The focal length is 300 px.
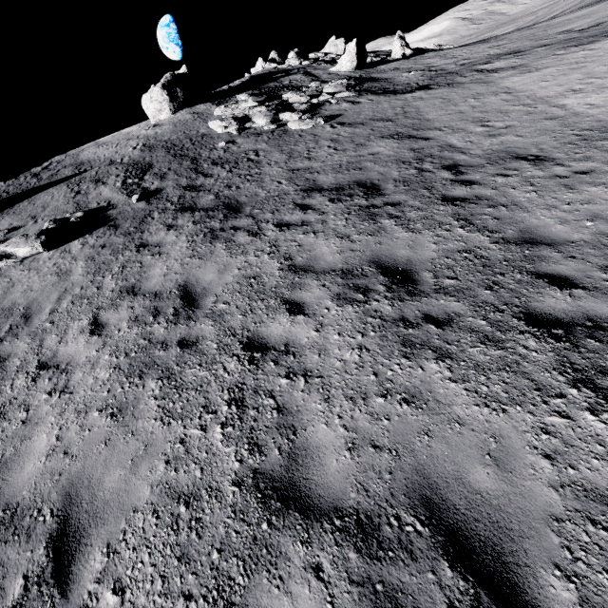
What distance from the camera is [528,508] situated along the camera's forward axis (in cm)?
270

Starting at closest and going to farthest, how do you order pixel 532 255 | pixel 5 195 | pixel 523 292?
pixel 523 292 < pixel 532 255 < pixel 5 195

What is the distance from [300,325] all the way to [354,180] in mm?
6052

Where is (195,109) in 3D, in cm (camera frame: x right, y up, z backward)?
(-732, 1307, -2045)

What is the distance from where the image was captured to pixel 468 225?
20.7 ft

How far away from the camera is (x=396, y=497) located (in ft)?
9.75

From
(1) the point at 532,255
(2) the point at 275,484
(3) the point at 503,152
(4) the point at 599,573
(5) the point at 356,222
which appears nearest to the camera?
(4) the point at 599,573

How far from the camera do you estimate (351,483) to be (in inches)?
124

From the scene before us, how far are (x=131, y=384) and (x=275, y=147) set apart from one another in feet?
38.9

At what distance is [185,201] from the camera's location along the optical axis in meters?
10.6

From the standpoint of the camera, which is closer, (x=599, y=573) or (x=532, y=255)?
(x=599, y=573)

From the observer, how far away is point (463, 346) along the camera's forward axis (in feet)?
13.5

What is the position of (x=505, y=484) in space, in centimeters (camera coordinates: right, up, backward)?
(190, -170, -286)

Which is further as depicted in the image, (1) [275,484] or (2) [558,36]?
(2) [558,36]

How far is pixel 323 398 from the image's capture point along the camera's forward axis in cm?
396

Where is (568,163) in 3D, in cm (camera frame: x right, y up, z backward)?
(633, 335, -727)

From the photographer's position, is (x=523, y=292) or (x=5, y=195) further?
(x=5, y=195)

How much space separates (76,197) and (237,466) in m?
14.2

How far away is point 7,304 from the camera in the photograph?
770 centimetres

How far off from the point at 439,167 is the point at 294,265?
18.6 ft

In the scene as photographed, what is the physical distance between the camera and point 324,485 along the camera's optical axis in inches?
125

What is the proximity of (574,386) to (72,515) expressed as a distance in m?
5.92

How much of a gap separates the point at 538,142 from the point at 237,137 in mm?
12796
